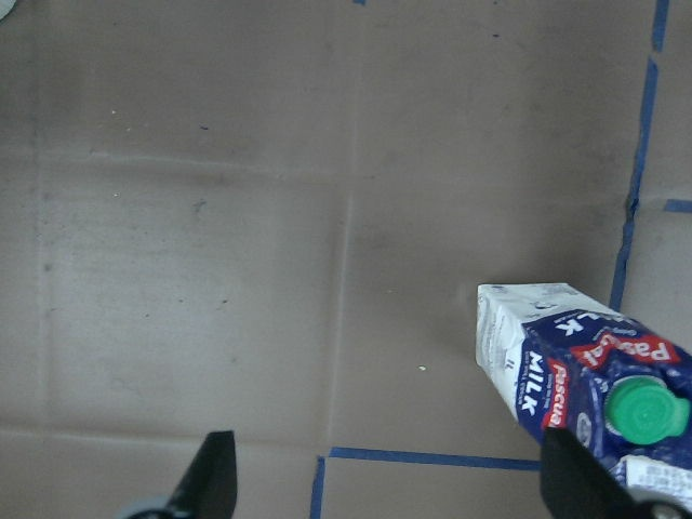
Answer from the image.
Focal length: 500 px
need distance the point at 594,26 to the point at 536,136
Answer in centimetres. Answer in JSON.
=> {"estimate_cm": 9.2}
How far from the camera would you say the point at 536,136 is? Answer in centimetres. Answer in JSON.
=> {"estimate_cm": 39.9}
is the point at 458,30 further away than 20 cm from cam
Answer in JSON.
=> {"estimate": true}
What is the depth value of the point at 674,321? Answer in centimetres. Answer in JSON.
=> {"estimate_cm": 42.4}
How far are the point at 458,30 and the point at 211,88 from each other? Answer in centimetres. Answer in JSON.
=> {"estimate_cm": 19.7}
